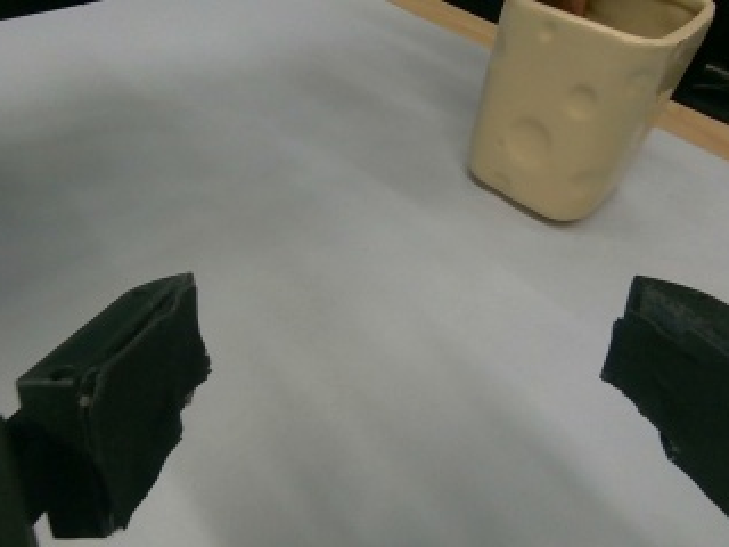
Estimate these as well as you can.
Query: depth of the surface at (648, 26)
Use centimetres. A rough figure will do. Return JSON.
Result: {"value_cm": 27}
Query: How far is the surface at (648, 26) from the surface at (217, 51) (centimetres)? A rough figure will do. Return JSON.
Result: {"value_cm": 32}
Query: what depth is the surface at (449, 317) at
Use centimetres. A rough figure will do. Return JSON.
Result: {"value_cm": 24}
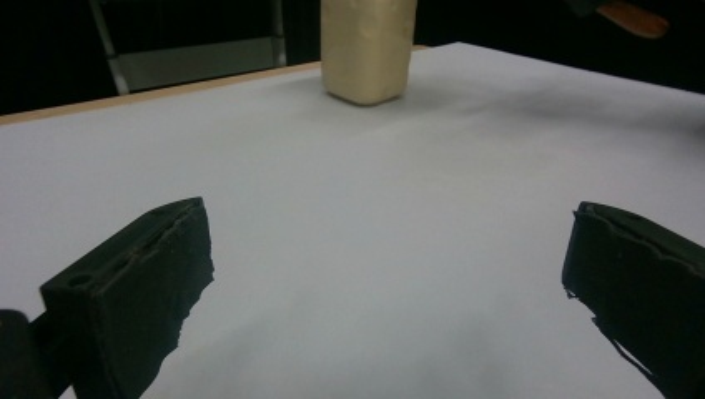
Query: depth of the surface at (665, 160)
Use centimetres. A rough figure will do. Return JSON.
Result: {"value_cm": 32}
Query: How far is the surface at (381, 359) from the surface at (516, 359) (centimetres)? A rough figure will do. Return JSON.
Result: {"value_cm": 6}
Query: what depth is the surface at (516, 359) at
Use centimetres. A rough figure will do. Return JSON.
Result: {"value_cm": 16}
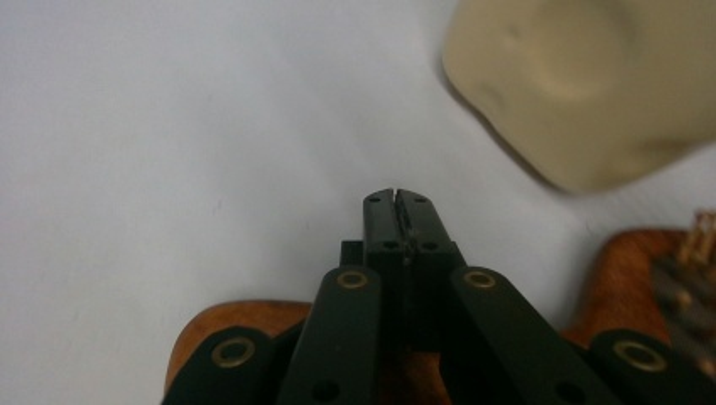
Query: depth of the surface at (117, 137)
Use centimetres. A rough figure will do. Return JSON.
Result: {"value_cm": 11}
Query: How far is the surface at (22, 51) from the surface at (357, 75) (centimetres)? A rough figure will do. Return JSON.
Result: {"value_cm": 10}
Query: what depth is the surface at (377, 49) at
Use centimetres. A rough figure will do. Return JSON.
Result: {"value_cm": 14}
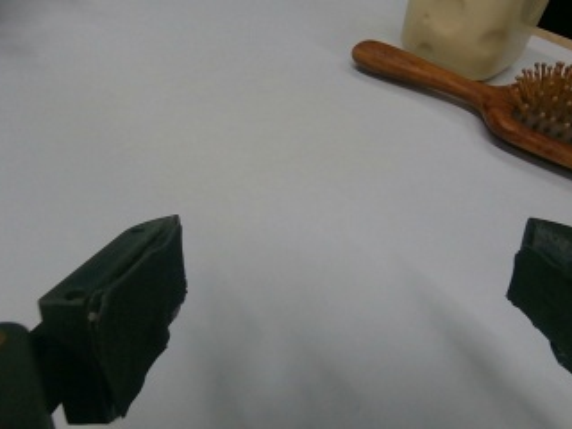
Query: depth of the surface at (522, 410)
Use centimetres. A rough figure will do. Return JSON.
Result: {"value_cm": 13}
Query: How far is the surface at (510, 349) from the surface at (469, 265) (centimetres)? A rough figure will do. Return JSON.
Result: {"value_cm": 4}
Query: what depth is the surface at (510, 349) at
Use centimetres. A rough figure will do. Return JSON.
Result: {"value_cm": 15}
